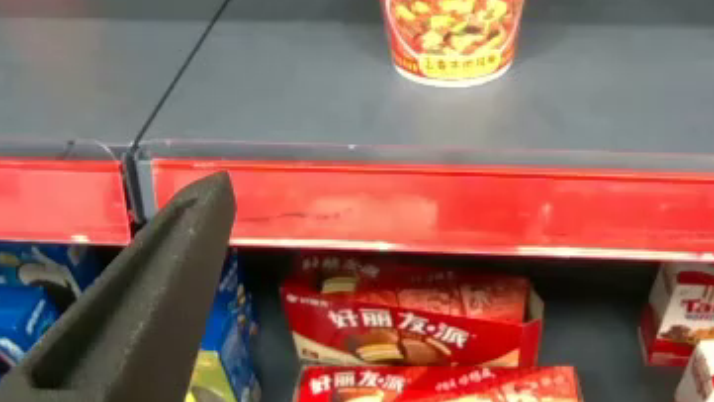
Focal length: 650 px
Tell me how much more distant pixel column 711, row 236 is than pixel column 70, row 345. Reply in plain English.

Pixel column 711, row 236 is farther by 190 mm.

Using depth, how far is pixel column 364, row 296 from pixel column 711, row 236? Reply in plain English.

Somewhere around 366 mm.

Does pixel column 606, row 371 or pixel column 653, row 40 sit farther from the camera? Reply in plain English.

That's pixel column 606, row 371.

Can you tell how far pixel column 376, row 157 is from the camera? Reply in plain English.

304 mm or so.

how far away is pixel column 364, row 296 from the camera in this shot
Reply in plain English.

604 mm or so.

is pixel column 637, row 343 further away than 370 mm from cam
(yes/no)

Yes

